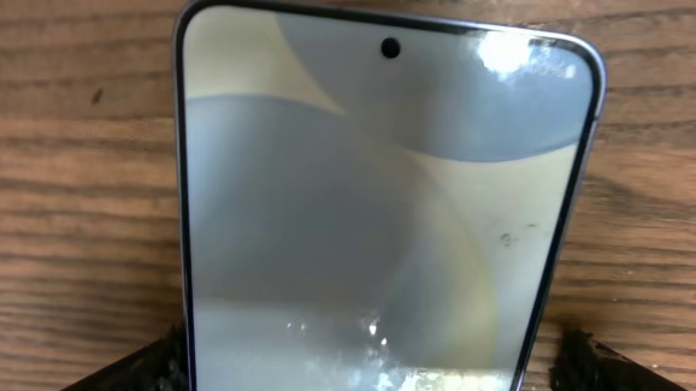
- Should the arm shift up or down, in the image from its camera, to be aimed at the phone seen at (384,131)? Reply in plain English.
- For pointing at the phone, the required shift in the wrist image is up.
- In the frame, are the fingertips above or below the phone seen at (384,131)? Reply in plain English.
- In the frame, the fingertips are below the phone seen at (384,131).
